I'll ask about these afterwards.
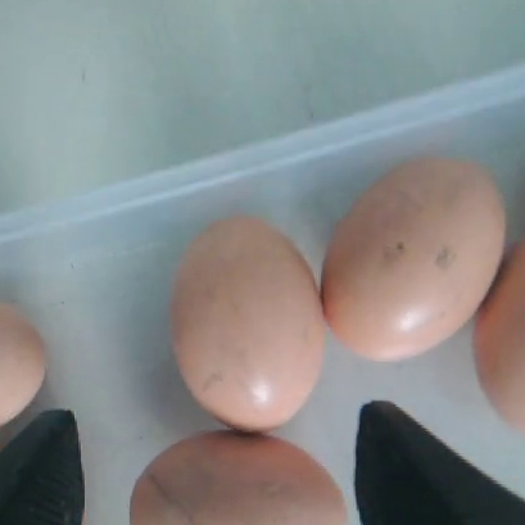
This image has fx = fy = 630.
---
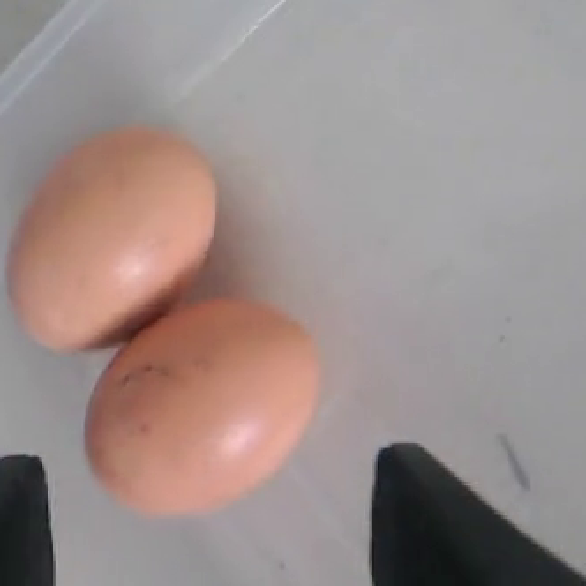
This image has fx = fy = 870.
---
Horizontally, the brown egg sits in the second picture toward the left.
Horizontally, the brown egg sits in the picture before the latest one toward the right.
